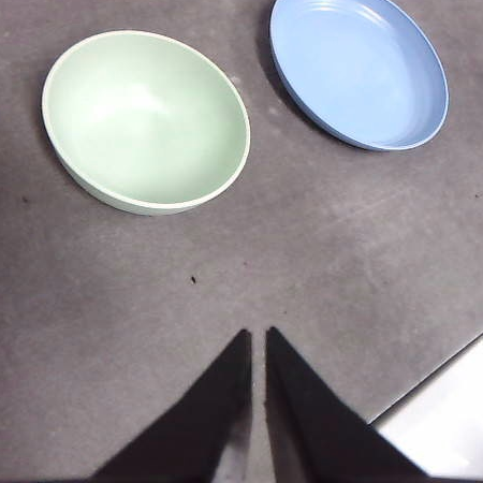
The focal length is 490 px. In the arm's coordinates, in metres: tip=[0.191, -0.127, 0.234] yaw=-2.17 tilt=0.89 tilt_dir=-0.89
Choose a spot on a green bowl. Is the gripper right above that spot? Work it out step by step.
Green bowl: pixel (145, 120)
Spot straight below the gripper: (144, 426)
Error right in the picture ≈ -0.026 m
Error up in the picture ≈ 0.215 m
Picture right, in the arm's axes = (cos(yaw), sin(yaw)) = (cos(-2.17), sin(-2.17)) = (-0.564, -0.826)
Picture up, in the arm's axes = (-sin(yaw), cos(yaw)) = (0.826, -0.564)
Move = error right * picture right + error up * picture up = -0.026 * (-0.564, -0.826) + 0.215 * (0.826, -0.564) = (0.192, -0.100) m
New position = tip + move = (0.191, -0.127) + (0.192, -0.100) = (0.383, -0.227) m
Distance to move = sqrt(0.192^2 + (-0.100)^2) = 0.216 m
Lined up (within 0.02 m)? 0.216 >= 0.02, so no
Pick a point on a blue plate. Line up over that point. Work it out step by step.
Blue plate: pixel (360, 62)
Spot straight below the gripper: (144, 426)
Error right in the picture ≈ 0.179 m
Error up in the picture ≈ 0.352 m
Picture right, in the arm's axes = (cos(yaw), sin(yaw)) = (cos(-2.17), sin(-2.17)) = (-0.564, -0.826)
Picture up, in the arm's axes = (-sin(yaw), cos(yaw)) = (0.826, -0.564)
Move = error right * picture right + error up * picture up = 0.179 * (-0.564, -0.826) + 0.352 * (0.826, -0.564) = (0.190, -0.346) m
New position = tip + move = (0.191, -0.127) + (0.190, -0.346) = (0.381, -0.473) m
Distance to move = sqrt(0.190^2 + (-0.346)^2) = 0.395 m
Lined up before moving (within 0.02 m)? 0.395 >= 0.02, so no
